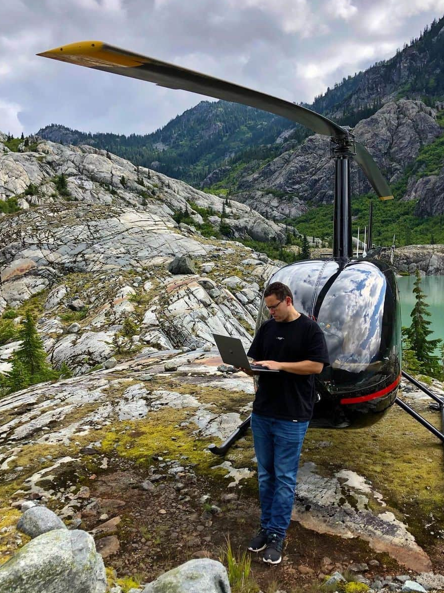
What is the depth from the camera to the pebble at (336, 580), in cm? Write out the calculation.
Edge pixels: (325, 580), (346, 580)
Real size parallel to the image plane ~ 15.3 cm
Size in the image = 346 - 325 = 21 px
Focal length ~ 390 px
Distance = focal length * real size / size in the image = 390 * 15.3 / 21 = 284.1 cm
